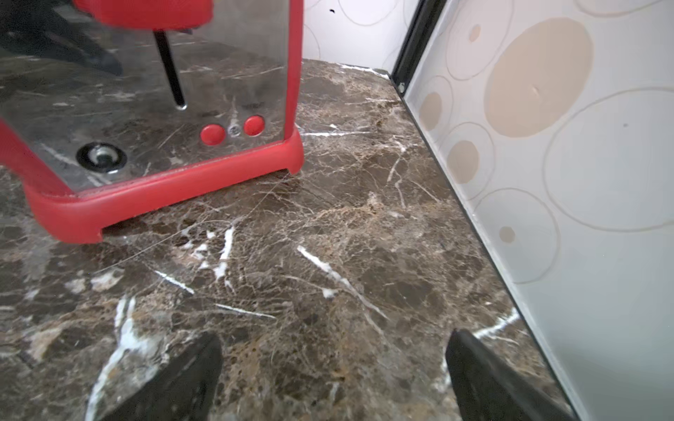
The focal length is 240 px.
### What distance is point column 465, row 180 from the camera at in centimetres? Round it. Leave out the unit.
33

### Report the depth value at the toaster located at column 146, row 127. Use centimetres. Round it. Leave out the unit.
13

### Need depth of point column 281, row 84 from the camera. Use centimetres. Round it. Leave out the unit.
16

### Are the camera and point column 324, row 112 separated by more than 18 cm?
yes

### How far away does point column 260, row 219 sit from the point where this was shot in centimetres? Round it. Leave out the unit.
20

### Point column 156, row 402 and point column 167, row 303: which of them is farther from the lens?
point column 167, row 303

